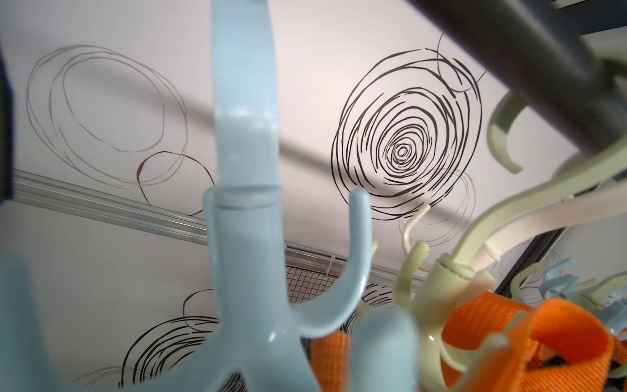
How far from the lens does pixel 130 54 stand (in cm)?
30.2

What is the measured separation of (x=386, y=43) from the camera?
359mm

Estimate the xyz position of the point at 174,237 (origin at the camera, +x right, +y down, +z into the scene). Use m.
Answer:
(-0.250, 0.068, 0.401)

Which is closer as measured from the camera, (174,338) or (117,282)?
(117,282)

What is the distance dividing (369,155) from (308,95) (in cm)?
15.8

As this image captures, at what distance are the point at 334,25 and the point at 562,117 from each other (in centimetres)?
34.4

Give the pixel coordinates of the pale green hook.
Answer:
(426,298)

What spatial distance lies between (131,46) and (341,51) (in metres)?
0.300

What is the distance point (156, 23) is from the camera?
0.295 meters

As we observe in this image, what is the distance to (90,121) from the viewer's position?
322 mm

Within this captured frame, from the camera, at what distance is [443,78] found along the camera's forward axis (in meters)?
0.401

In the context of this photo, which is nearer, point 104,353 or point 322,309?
point 322,309

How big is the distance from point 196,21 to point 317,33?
0.172 meters

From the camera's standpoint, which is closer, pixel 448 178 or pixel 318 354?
pixel 318 354

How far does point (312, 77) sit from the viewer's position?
0.357 metres

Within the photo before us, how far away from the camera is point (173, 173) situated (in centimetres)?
37.2

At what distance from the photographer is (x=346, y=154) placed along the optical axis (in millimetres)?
419

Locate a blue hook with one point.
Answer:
(247, 237)

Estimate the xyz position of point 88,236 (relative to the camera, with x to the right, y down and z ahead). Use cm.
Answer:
(-38.6, 6.2, 37.9)
